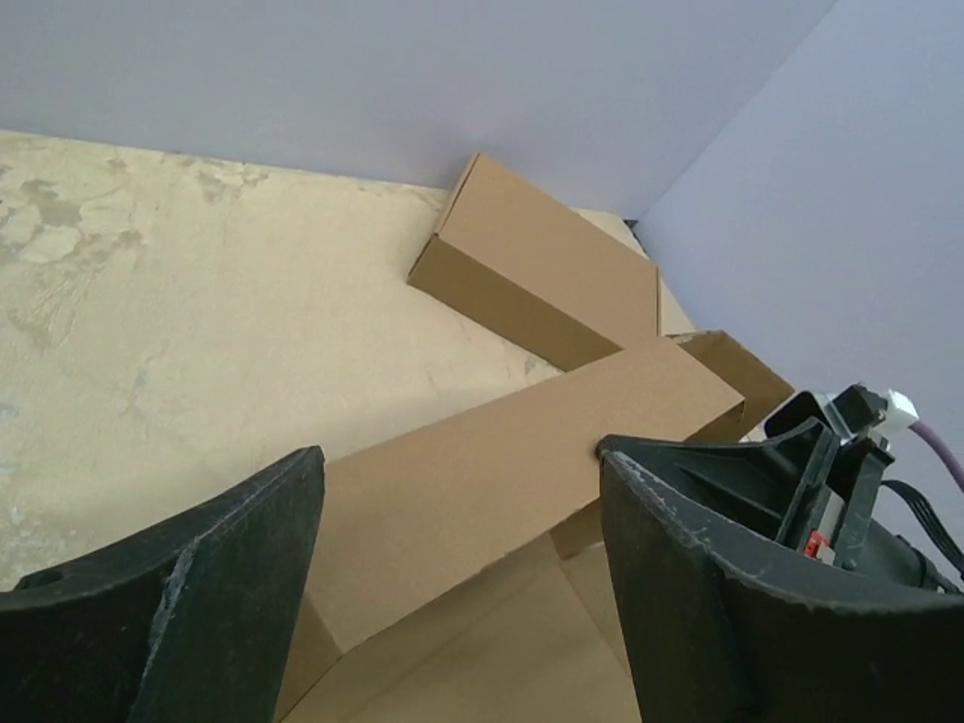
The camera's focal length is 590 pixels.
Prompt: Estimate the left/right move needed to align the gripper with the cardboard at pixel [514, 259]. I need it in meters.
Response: right: 0.033

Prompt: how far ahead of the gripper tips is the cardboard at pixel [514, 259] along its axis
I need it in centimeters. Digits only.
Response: 37.5

